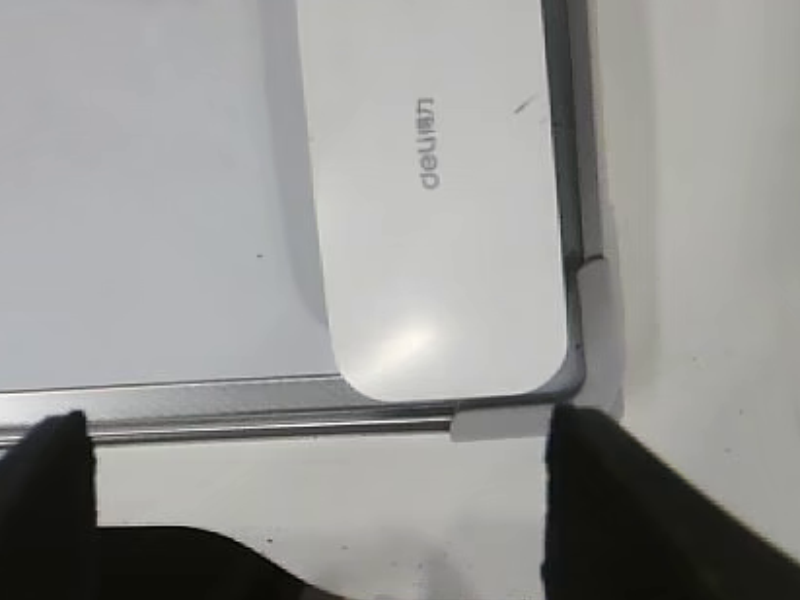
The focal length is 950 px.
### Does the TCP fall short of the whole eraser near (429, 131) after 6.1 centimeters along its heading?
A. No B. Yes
B. Yes

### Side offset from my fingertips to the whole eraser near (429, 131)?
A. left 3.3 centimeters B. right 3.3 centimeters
B. right 3.3 centimeters

